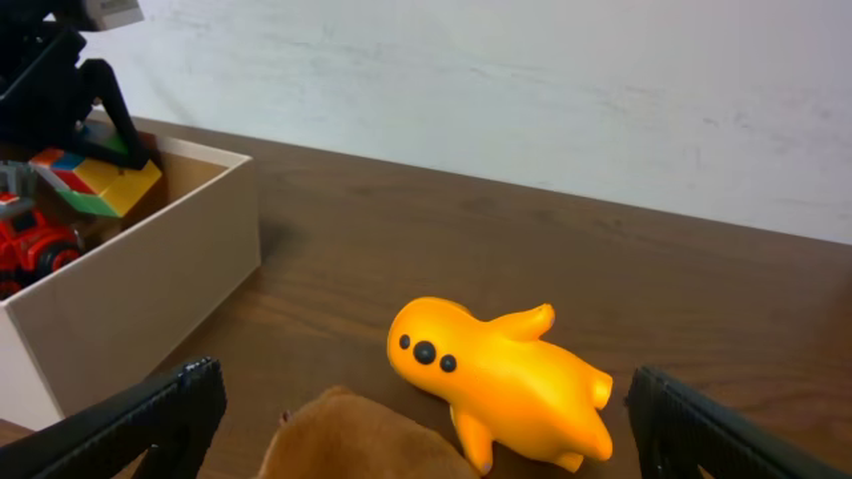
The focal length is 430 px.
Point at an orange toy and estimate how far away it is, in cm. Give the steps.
Pixel: (525, 393)
Opposite edges: (417, 386), (611, 386)
Span in pixels = 611 - 417 = 194 px
Actual span ≈ 11.5 cm
Depth = focal length × actual span / span in pixels = 430 × 11.5 / 194 = 25.5 cm
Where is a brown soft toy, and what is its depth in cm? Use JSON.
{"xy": [344, 438], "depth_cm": 19.5}
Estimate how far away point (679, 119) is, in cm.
53.9
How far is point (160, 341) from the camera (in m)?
0.28
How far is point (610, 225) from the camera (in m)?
0.55
